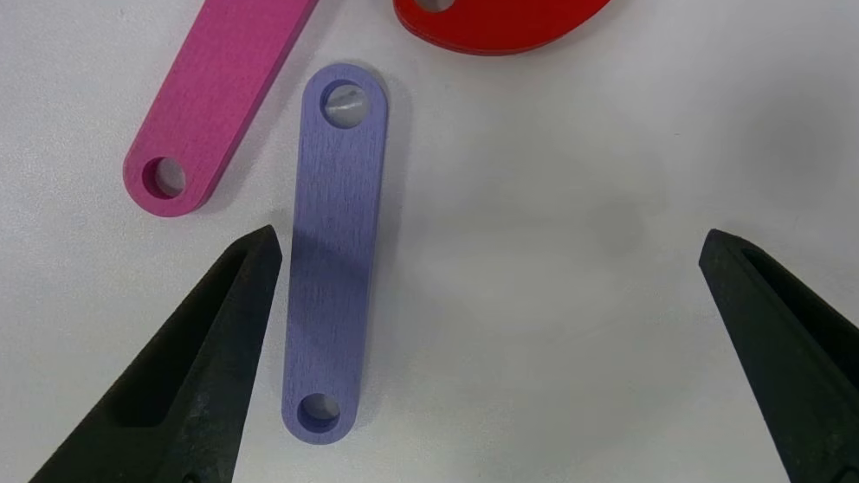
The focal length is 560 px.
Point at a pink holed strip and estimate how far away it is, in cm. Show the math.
Location: (203, 112)
Opposite edges: (177, 53), (263, 99)
Size in pixels = √((263 − 177)² + (99 − 53)²) = 98 px
Physical size ≈ 2.0 cm
Depth = focal length × physical size / size in pixels = 560 × 2.0 / 98 = 11.4 cm
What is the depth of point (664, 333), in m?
0.141
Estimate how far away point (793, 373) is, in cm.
8.8
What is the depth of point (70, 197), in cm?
12.6
